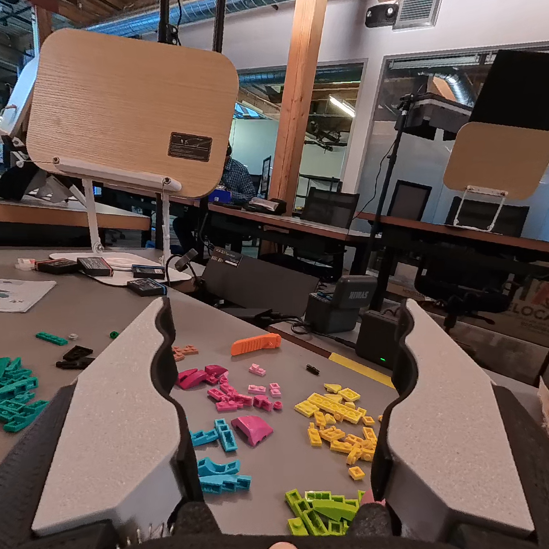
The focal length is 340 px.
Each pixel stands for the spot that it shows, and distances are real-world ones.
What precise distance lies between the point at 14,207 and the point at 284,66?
14.827 feet

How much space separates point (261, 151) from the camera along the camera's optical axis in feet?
15.843

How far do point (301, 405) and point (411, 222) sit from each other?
140.4 centimetres

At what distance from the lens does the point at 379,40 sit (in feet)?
12.679

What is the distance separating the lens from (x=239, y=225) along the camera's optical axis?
230.5 centimetres

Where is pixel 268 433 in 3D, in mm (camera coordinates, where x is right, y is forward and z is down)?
(-4, 241, 120)

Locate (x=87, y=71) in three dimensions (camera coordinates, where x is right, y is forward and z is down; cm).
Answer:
(-30.7, 64.1, -32.5)

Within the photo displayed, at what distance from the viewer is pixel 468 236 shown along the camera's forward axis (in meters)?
1.412

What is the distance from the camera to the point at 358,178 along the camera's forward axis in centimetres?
400.5

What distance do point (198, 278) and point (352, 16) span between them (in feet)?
14.351

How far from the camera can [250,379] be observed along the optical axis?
1.061ft

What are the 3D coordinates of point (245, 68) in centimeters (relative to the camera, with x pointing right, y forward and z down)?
(-35.6, 485.9, -254.5)

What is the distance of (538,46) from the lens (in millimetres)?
3074

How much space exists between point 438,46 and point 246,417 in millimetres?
4251

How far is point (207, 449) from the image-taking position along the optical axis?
0.220m

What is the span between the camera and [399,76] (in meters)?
3.930
